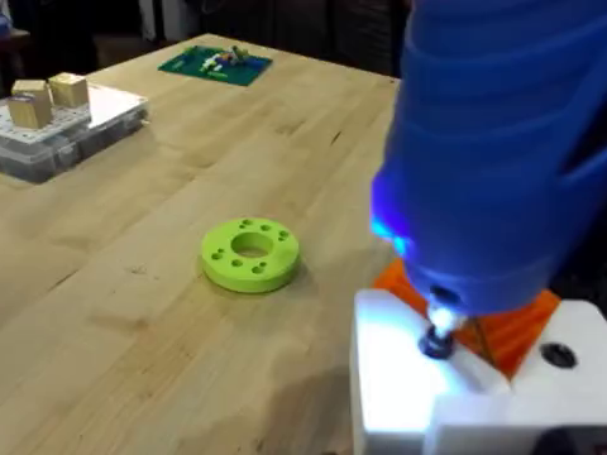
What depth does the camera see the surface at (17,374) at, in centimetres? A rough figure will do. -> roughly 31 cm
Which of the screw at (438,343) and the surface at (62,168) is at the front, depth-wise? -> the screw at (438,343)
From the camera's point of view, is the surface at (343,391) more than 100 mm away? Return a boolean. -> true
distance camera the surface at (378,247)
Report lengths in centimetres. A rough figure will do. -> roughly 44 cm
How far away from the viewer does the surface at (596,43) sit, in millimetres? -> roughly 61 mm
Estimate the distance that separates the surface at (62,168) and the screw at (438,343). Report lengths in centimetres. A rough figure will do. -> roughly 50 cm
